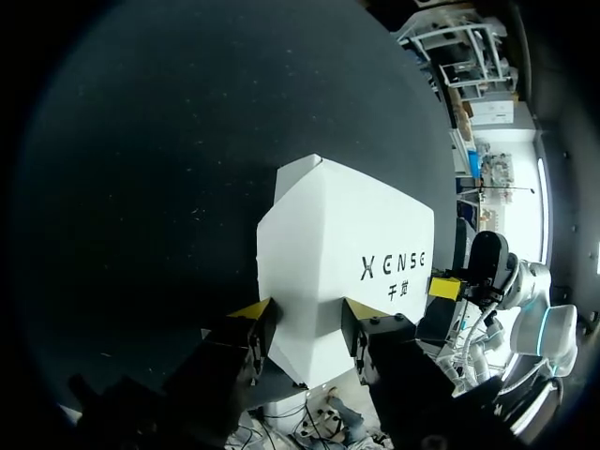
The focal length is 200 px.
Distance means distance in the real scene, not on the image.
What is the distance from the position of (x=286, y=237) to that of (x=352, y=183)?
5.1 centimetres

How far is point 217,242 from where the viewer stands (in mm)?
104

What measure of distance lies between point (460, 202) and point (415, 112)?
3807 mm

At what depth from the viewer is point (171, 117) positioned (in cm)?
7.8

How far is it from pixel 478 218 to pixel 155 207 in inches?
168.16

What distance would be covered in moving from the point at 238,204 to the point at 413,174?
10.65 inches

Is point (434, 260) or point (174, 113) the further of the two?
point (434, 260)

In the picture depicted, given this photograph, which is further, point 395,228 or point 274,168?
point 395,228

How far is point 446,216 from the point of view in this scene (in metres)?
0.434

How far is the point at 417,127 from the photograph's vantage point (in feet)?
0.969

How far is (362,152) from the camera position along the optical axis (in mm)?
183

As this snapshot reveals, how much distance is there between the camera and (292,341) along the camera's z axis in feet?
0.357

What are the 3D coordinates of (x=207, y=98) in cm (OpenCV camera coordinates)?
(-6.2, -8.2, 9.0)

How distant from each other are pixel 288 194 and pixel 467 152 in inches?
75.08

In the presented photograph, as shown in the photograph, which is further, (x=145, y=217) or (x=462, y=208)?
(x=462, y=208)

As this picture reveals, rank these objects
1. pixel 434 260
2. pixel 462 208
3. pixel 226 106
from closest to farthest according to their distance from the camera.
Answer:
pixel 226 106 → pixel 434 260 → pixel 462 208

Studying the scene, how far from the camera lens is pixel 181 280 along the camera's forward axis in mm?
91

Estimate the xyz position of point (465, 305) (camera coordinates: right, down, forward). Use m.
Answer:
(2.942, 1.377, 2.650)

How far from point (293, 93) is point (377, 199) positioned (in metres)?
0.106

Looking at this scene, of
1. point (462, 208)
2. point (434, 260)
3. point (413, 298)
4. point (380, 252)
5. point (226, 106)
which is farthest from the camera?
point (462, 208)

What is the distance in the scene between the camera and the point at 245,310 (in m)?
0.092

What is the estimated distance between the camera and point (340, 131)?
16.3cm

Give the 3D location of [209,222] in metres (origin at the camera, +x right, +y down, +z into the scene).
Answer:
(-0.055, -0.005, 0.100)
